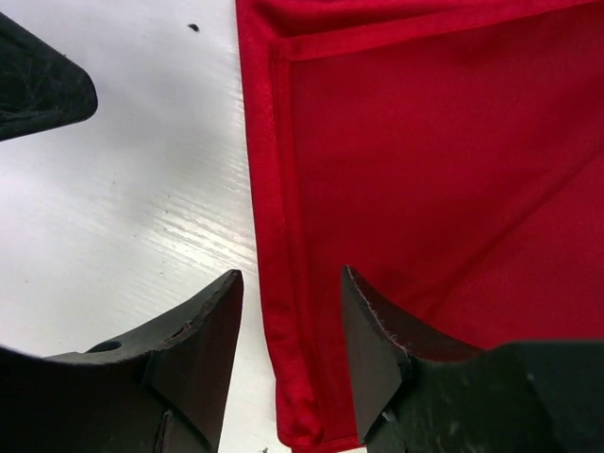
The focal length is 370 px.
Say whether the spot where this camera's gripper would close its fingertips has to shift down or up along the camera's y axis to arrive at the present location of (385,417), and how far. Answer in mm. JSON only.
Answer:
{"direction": "down", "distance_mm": 17}

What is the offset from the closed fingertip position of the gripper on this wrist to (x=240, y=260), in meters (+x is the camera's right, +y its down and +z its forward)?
(-0.030, -0.002, 0.055)

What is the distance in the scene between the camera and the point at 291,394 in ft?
0.687

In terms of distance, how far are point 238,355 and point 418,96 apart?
0.556 feet

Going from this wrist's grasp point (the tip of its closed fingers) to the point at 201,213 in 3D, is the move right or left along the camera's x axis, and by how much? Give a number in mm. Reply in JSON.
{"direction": "left", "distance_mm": 50}

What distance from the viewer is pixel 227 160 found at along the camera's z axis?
195 mm

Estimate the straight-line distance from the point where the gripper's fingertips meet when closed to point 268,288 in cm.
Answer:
5.3

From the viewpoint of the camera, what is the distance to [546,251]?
190mm

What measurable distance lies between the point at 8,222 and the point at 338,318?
0.190 meters

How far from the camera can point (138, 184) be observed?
7.87 inches

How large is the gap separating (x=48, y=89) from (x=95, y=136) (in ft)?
0.374

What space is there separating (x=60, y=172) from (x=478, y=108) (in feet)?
0.721

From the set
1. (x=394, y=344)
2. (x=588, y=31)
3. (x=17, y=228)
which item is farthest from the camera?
(x=17, y=228)

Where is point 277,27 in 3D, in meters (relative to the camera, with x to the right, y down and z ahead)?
(-0.013, -0.097, 0.179)

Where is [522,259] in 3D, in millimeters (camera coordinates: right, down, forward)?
(113, 15, 192)

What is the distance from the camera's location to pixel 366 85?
0.182m

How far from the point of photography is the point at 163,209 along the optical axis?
7.93 inches

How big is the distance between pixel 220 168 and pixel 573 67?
178 millimetres

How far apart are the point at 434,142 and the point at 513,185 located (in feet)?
0.149

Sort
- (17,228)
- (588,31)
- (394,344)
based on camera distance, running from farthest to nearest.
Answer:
(17,228) → (588,31) → (394,344)

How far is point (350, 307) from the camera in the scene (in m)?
0.123

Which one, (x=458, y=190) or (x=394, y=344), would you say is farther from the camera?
(x=458, y=190)

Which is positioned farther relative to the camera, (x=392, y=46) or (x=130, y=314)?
(x=130, y=314)

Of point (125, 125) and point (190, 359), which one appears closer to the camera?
point (190, 359)

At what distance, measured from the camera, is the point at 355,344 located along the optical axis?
11.3 centimetres

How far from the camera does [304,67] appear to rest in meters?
0.183

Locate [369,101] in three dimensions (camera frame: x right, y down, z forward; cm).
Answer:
(3.2, -6.3, 18.4)
